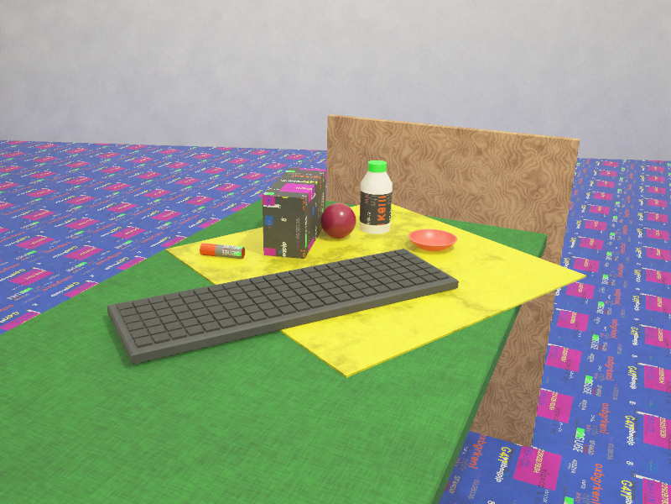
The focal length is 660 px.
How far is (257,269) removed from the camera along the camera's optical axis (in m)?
0.94

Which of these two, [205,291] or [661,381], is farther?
[661,381]

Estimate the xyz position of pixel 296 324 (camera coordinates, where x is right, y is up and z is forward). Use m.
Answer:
(-0.046, -0.086, 0.779)

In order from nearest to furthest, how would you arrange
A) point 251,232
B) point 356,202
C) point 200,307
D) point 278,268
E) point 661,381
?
1. point 200,307
2. point 278,268
3. point 251,232
4. point 356,202
5. point 661,381

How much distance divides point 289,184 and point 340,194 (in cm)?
55.9

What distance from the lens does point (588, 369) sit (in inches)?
75.14

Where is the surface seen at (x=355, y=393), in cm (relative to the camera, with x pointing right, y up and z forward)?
(2.0, -14.2, 65.9)

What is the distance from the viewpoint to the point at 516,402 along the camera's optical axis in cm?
155.0

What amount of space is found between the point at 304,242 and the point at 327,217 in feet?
0.27

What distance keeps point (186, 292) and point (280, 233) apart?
197mm

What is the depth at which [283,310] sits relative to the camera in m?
0.78

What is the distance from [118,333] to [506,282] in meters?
0.51

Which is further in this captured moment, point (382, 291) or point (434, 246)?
point (434, 246)

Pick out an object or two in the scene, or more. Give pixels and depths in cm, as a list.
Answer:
- bowl [432, 239]: 105.2 cm
- keyboard [271, 303]: 79.9 cm
- battery [222, 250]: 96.8 cm
- bottle [376, 199]: 106.2 cm

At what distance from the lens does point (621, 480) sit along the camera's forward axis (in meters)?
1.48

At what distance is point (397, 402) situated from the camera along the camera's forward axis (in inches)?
25.42

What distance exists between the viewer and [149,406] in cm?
63.2

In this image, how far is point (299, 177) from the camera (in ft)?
3.42
